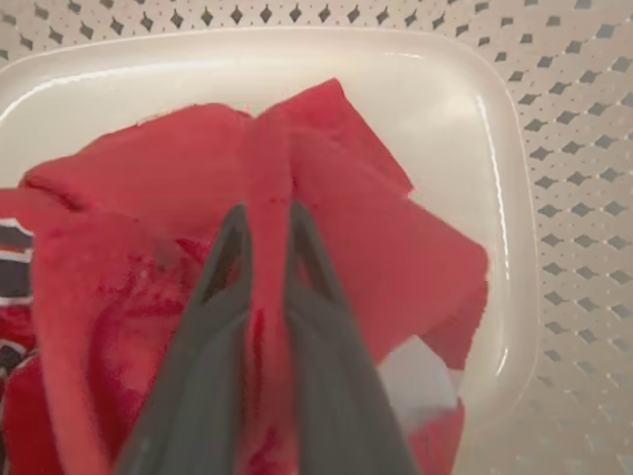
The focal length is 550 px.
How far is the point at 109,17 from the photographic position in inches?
8.47

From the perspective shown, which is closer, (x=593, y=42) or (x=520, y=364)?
(x=593, y=42)

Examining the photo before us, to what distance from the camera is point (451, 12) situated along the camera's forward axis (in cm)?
22.8

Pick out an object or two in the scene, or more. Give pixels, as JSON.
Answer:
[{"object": "clothes", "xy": [373, 245]}]

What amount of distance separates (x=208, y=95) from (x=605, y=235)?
18.1 centimetres

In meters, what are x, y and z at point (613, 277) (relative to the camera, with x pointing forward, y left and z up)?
(0.224, -0.116, -0.015)

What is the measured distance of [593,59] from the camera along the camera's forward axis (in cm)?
21.0

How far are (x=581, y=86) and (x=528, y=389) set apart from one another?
13.4 centimetres

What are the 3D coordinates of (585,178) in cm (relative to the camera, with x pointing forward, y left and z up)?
(23.4, -11.1, 2.5)

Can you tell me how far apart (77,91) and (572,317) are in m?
0.243

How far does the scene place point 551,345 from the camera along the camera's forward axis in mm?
255

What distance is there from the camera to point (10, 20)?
0.197 m

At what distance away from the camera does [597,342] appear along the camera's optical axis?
0.231 meters

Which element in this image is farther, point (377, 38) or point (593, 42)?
point (377, 38)

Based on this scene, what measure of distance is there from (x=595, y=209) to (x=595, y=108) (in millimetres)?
41

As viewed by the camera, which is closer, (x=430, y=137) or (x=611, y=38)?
(x=611, y=38)

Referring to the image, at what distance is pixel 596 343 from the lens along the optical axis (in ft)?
0.757

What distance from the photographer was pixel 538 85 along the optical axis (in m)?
0.240
